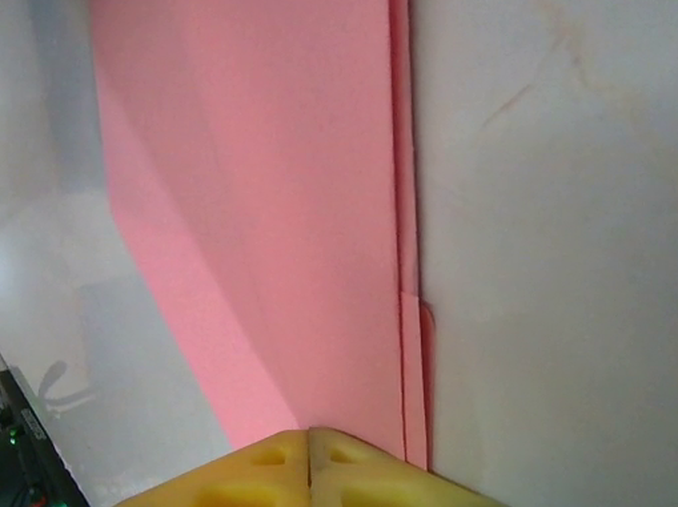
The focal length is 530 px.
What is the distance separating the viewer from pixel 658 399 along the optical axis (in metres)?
0.05

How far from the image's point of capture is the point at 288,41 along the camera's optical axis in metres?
0.08

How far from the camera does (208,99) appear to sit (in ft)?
0.31

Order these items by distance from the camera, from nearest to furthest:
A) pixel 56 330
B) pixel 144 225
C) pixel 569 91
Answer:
pixel 569 91 < pixel 144 225 < pixel 56 330

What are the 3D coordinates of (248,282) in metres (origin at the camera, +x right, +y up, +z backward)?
(-0.017, -0.006, -0.100)

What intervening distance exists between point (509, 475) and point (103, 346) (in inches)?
6.45

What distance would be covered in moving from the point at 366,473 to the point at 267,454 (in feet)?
0.05

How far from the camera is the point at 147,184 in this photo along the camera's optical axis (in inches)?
4.91

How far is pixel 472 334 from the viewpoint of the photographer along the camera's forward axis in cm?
6.5

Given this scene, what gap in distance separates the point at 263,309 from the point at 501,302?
0.05m

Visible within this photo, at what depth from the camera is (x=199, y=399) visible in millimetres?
131

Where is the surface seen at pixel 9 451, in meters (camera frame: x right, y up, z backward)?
(-0.225, -0.136, -0.337)

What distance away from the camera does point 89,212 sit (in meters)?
0.16

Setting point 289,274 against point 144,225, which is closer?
point 289,274

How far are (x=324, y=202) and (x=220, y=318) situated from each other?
4.7 cm

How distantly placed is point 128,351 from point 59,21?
0.10m

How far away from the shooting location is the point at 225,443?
0.13 meters

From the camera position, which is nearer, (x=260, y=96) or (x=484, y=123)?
(x=484, y=123)

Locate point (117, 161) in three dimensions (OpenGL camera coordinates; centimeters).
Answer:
(-5.9, 2.4, -13.5)

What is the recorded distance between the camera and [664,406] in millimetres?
51

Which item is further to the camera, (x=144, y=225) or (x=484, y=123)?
(x=144, y=225)

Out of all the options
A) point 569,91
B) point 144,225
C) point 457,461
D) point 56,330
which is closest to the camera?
point 569,91

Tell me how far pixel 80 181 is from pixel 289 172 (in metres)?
0.11
